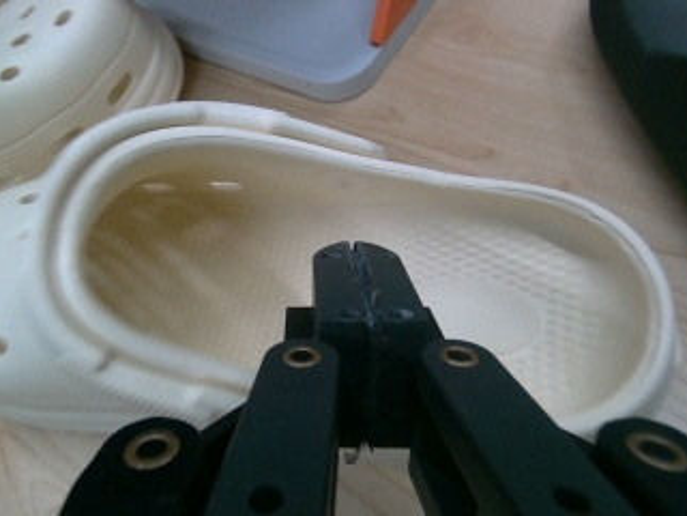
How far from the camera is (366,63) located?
0.225 m

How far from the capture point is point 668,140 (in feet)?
0.578

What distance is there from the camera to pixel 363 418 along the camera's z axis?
8.0 centimetres

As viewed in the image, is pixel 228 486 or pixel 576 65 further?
pixel 576 65

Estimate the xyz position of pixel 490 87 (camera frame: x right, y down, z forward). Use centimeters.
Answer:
(6.8, -7.9, 22.1)

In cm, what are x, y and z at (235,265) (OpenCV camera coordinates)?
(-4.1, 0.3, 17.5)

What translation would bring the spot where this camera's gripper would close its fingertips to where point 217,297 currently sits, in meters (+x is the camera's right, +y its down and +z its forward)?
(-0.049, 0.009, 0.061)

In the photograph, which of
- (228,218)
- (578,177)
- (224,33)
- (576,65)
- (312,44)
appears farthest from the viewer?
(224,33)

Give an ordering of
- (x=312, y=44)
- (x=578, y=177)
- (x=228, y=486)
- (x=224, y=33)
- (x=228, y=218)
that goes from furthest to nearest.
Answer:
1. (x=224, y=33)
2. (x=312, y=44)
3. (x=578, y=177)
4. (x=228, y=218)
5. (x=228, y=486)

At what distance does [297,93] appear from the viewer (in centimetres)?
24.3

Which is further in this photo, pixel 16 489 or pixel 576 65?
pixel 576 65

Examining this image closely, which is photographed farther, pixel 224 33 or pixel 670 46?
pixel 224 33

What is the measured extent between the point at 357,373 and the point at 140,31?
0.722ft

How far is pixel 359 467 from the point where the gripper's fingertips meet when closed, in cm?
8.3

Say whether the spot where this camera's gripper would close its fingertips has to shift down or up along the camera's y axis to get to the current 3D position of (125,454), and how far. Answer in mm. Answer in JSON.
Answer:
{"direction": "down", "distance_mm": 17}

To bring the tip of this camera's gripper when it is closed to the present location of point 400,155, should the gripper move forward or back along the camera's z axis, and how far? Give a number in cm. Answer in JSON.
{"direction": "forward", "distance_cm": 10.2}

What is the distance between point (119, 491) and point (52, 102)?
0.694 ft

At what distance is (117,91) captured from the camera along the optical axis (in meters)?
0.223

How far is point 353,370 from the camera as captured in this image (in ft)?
0.262

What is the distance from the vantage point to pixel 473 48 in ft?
0.763

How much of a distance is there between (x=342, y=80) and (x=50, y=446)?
0.208 m

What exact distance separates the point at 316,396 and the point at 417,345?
2.2 cm

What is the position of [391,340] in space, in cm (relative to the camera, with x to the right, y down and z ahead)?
(0.8, 1.4, 7.7)

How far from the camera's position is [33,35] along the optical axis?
20.3 centimetres

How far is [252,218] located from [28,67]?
0.129m

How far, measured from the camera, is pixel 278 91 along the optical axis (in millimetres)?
247
